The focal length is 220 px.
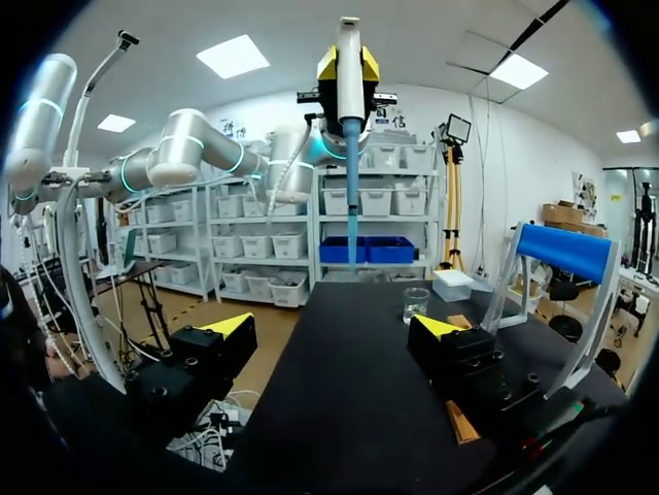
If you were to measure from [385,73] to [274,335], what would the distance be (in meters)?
2.96

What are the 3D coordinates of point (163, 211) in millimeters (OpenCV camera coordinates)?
(-2311, -395, 2258)

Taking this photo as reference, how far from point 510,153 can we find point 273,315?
3.62 meters

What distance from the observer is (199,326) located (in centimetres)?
166.8

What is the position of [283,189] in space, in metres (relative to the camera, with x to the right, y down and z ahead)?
(-0.100, -0.103, 0.417)

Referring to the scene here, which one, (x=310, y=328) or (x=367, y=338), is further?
(x=310, y=328)

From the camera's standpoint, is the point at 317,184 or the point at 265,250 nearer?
the point at 317,184

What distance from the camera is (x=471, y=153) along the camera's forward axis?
7.077ft

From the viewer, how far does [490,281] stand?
7.862 ft

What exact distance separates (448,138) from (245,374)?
234.8 cm

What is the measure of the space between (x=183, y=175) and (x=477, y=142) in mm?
2987

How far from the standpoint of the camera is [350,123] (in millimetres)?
173

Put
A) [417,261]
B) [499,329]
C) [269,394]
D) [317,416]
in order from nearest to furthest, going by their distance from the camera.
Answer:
[317,416], [269,394], [499,329], [417,261]

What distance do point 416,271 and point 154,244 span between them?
11.242 feet

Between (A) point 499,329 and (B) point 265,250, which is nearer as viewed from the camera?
(A) point 499,329

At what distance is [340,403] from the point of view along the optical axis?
272mm

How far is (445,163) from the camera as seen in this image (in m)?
1.79

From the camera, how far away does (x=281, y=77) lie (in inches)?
78.86

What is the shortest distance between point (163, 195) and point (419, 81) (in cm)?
386.2

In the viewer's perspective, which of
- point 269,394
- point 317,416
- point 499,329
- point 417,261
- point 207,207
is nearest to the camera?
point 317,416

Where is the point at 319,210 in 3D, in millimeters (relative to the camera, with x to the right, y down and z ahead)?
(-130, -278, 1990)

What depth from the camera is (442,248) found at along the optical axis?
185.4cm

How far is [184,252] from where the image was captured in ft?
7.88
